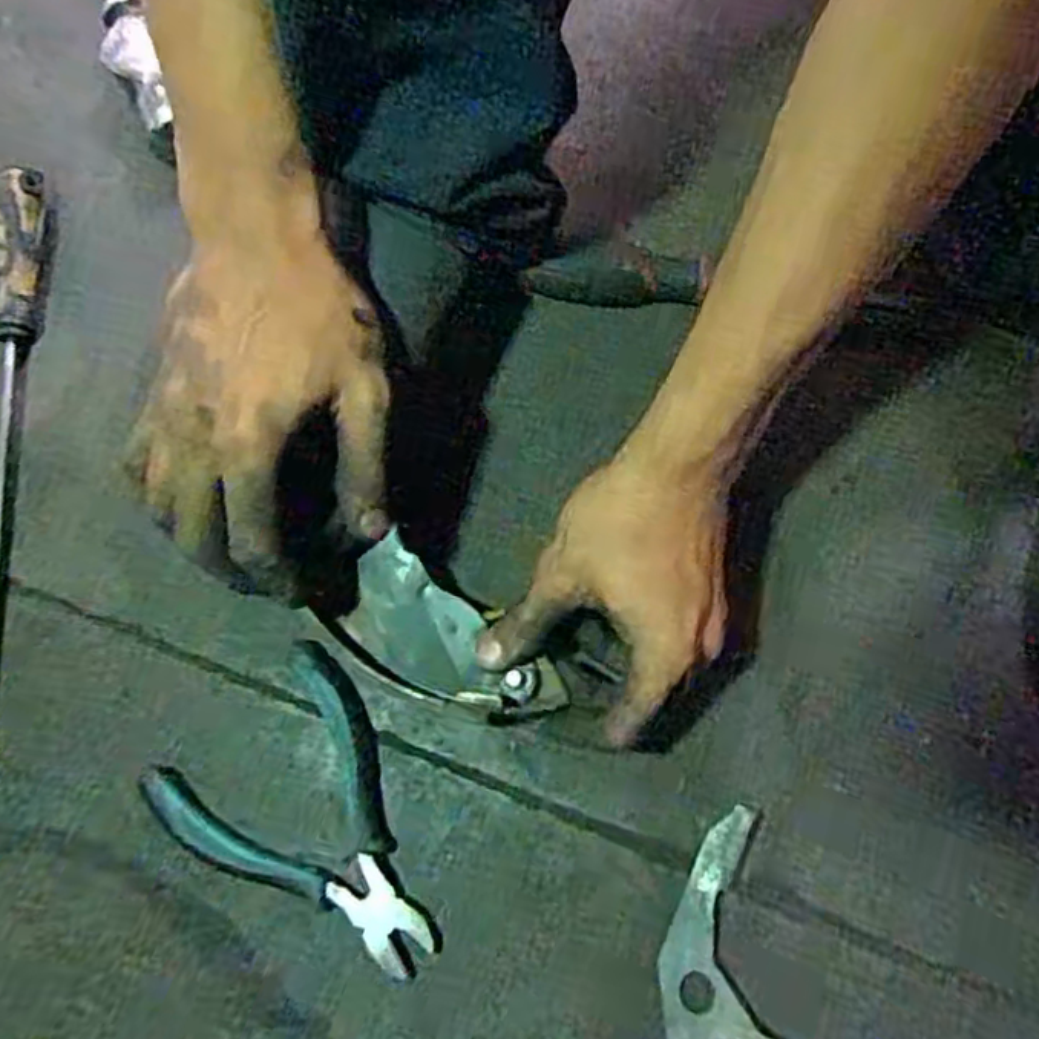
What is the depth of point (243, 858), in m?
0.412
